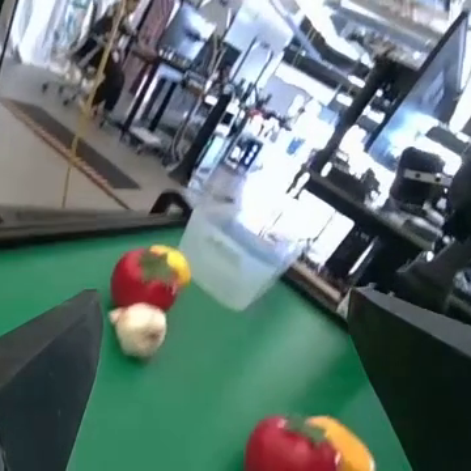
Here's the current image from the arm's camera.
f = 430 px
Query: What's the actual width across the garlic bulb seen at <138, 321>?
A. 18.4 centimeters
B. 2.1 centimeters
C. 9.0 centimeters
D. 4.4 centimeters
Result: D
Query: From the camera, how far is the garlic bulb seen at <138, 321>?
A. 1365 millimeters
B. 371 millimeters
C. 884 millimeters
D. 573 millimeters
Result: B
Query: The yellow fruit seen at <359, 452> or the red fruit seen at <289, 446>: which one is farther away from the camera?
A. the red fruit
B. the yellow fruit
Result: B
